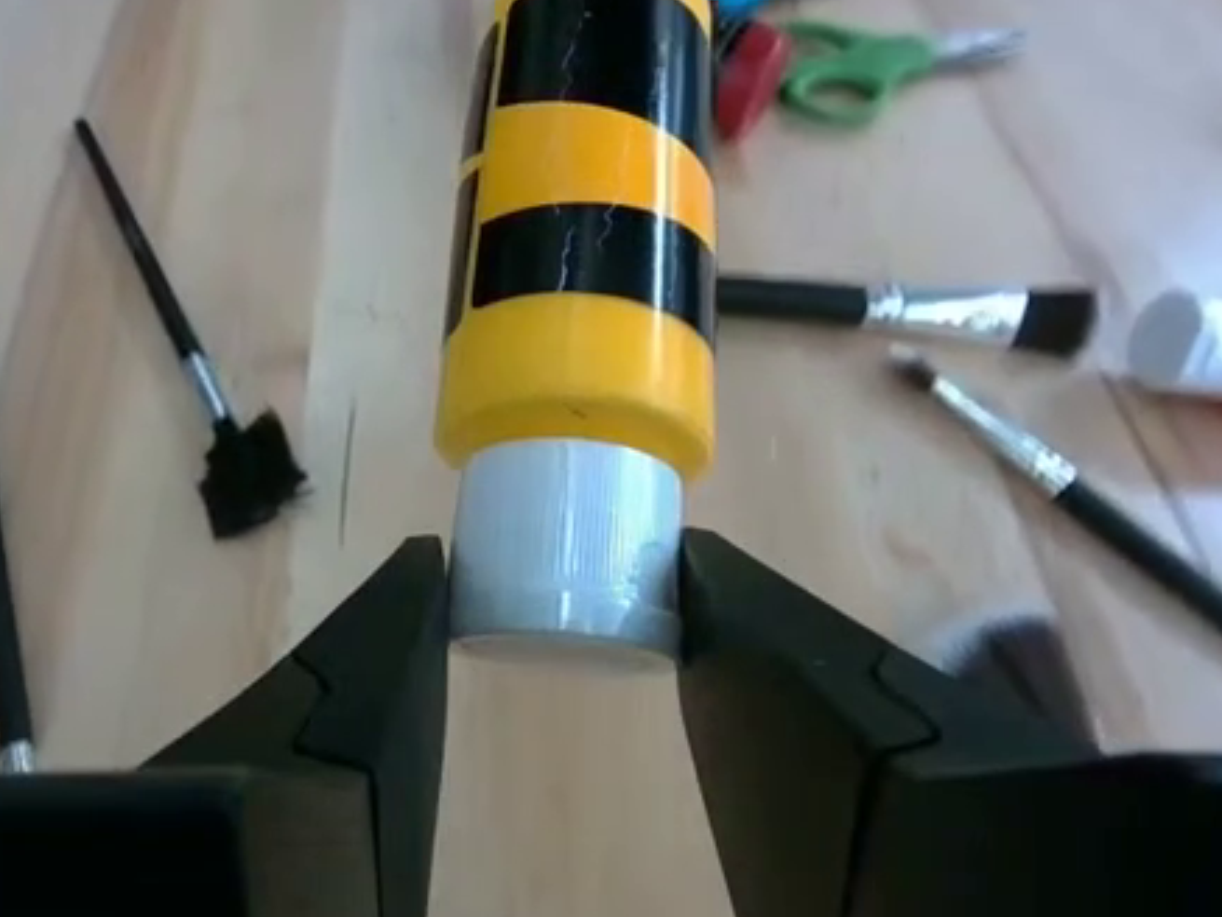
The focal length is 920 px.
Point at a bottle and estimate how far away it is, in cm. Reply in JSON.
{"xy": [571, 426], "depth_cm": 9.7}
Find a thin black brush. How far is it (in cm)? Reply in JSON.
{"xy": [6, 677], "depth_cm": 17.8}
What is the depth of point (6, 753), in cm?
16.9
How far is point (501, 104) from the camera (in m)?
0.116
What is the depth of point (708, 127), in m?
0.121
